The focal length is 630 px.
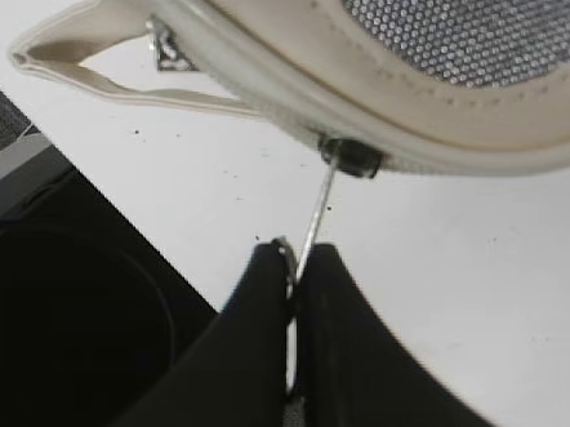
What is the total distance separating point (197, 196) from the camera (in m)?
0.28

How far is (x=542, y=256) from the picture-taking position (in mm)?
259

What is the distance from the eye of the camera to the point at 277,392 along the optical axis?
75 mm

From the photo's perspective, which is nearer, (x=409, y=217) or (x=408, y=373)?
(x=408, y=373)

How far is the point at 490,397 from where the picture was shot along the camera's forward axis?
27.5cm

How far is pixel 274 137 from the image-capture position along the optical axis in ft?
0.87

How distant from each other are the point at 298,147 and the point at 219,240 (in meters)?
0.05

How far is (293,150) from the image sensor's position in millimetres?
264

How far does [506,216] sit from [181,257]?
139mm

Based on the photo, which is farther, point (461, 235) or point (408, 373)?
point (461, 235)

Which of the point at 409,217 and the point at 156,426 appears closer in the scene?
the point at 156,426

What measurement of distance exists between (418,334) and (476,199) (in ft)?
0.21

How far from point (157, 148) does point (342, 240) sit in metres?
0.09

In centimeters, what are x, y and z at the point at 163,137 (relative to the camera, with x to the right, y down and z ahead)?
(-5.3, -3.3, 27.3)

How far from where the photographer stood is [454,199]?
0.26 m

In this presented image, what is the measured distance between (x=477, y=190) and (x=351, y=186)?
2.02 inches

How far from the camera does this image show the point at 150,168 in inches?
10.90

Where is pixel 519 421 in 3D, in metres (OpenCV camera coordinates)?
(0.099, 0.088, 0.276)

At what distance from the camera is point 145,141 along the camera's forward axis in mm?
275

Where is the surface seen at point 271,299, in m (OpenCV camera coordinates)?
(-0.002, 0.013, 0.095)

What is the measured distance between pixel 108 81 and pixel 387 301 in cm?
15.2
